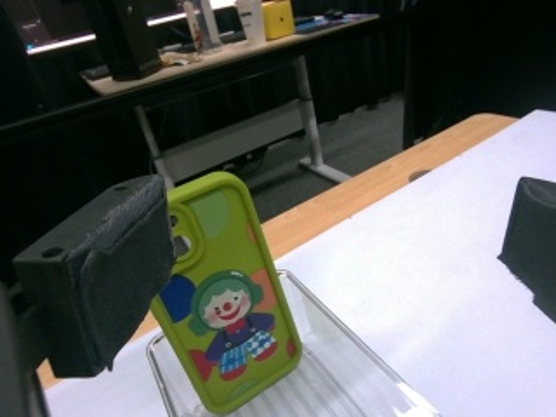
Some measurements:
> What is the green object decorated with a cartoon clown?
It is a phone case.
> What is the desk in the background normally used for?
It is normally used as a surface for working and for holding items.
> Estimate the distance between the camera and the phone case @ (226, 294). (in inches) Reply in plain English.
That's 9 in.
> how far away is the point at (13, 82) from the point at (362, 190)
(in inches) Reply in plain English.
Somewhere around 51 in.
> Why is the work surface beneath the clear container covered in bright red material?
The covering on the work surface is white, not bright red.
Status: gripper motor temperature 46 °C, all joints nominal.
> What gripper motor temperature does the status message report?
46 °C
> Is the point at (35, 79) more in the foreground than the point at (344, 240)? Return a boolean.
false
